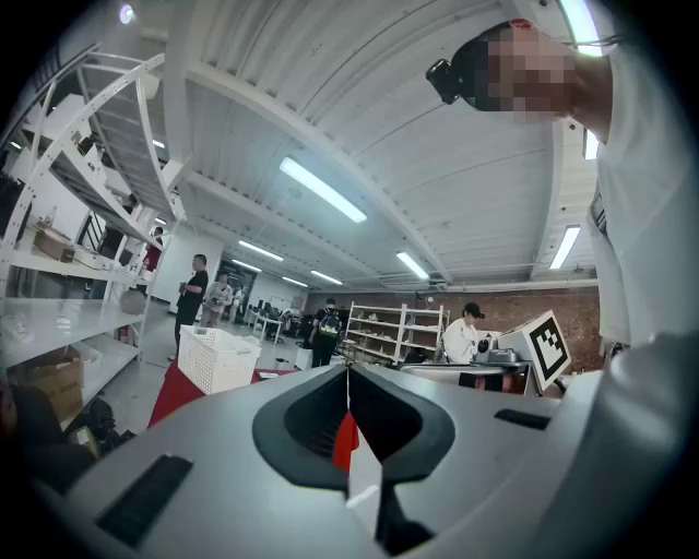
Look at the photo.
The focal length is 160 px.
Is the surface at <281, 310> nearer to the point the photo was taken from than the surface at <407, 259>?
nope
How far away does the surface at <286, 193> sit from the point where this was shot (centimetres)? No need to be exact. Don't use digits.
two hundred forty-eight centimetres
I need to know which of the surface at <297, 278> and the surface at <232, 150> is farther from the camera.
the surface at <297, 278>
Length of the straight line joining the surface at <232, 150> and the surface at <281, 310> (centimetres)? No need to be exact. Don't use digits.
five hundred twenty-nine centimetres
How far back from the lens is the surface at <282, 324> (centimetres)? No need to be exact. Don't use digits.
five hundred sixty centimetres
